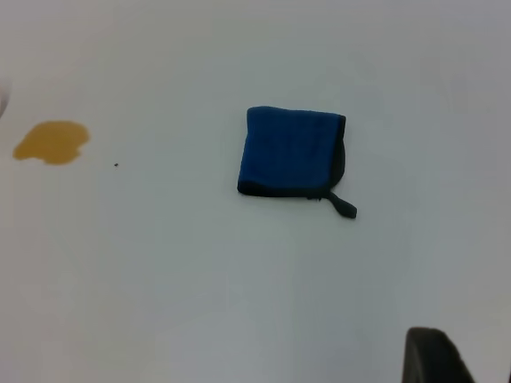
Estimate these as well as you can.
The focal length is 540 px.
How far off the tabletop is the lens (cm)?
about 46.8 cm
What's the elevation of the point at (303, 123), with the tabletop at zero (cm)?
about 1.9 cm
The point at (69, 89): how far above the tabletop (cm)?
about 0.0 cm
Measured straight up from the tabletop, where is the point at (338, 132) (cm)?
about 1.6 cm
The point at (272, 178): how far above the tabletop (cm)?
about 1.6 cm
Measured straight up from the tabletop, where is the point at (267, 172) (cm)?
about 1.6 cm
